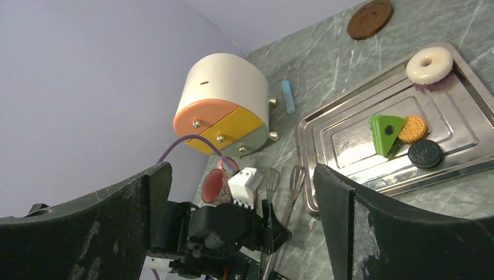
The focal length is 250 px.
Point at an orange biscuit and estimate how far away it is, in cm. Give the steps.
Pixel: (414, 129)
Endpoints: (408, 142), (419, 116)
Size in the image = √((419 − 408)² + (142 − 116)²) = 28 px
Real size ≈ 4.9 cm
Depth = focal length × real size ÷ size in the image = 250 × 4.9 ÷ 28 = 43.8 cm
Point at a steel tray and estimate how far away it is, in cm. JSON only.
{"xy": [335, 144], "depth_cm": 54.8}
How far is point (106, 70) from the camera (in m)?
0.755
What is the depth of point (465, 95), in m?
0.402
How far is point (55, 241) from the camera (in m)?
0.062
